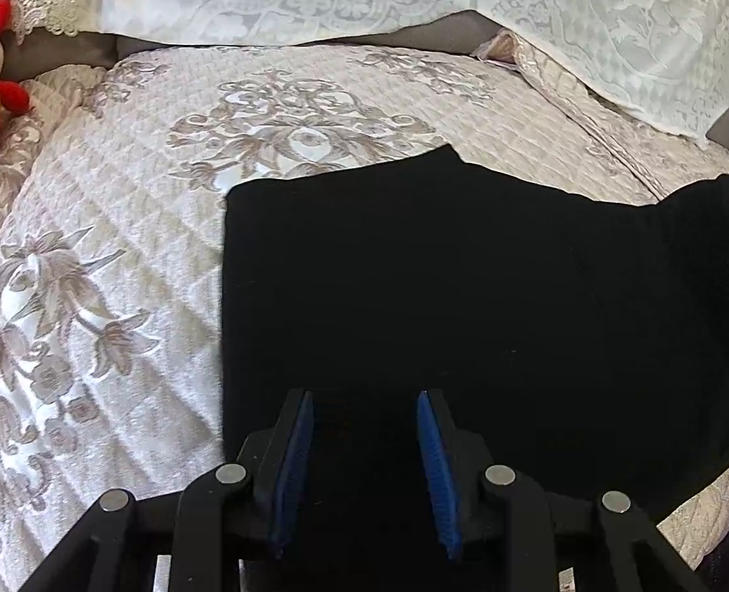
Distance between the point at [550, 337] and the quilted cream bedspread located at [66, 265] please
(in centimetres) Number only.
23.7

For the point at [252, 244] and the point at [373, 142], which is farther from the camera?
point at [373, 142]

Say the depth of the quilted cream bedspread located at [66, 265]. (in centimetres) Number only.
16.3

